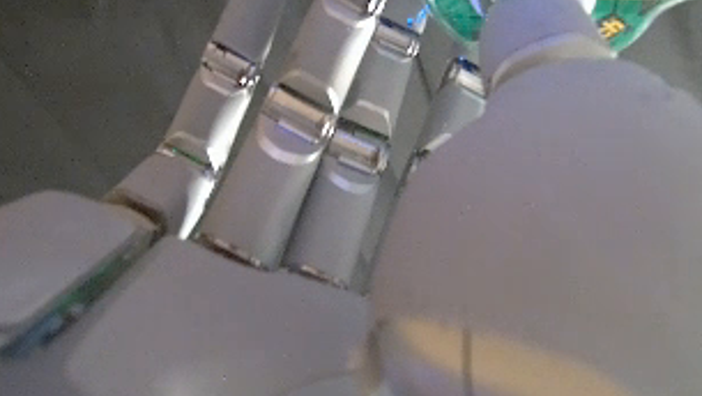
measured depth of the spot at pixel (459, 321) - 5.0cm
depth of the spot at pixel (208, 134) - 12.5cm
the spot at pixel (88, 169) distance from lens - 54.5cm
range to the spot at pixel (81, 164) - 54.0cm
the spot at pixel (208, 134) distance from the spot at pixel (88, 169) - 48.7cm
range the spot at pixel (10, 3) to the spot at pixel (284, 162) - 47.4cm
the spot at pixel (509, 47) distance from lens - 9.0cm
